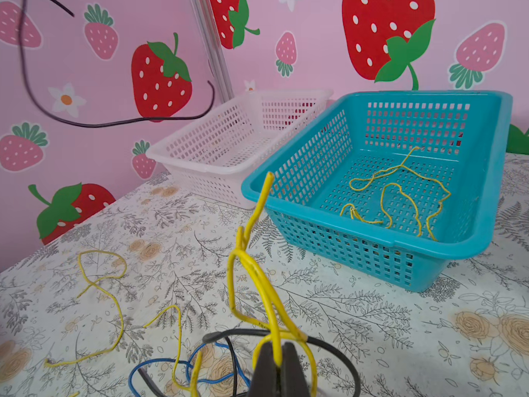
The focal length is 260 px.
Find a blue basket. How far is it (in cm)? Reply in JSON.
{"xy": [361, 137], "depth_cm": 53.1}
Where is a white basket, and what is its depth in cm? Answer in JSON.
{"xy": [216, 151], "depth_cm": 62.5}
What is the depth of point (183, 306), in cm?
34.3
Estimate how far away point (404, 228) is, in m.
0.36
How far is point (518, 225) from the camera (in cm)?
32.9
